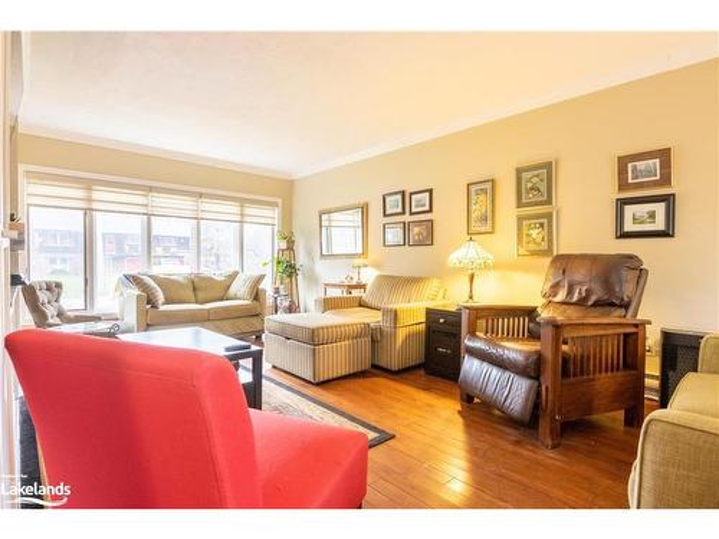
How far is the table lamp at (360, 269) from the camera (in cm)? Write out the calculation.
Opposite edges: (364, 258), (355, 282)
True size ~ 30.7 cm
Apparent size = sqrt((364 - 355)**2 + (282 - 258)**2) = 26 px
Focal length ~ 360 px
Distance = focal length * true size / apparent size = 360 * 30.7 / 26 = 425.1 cm
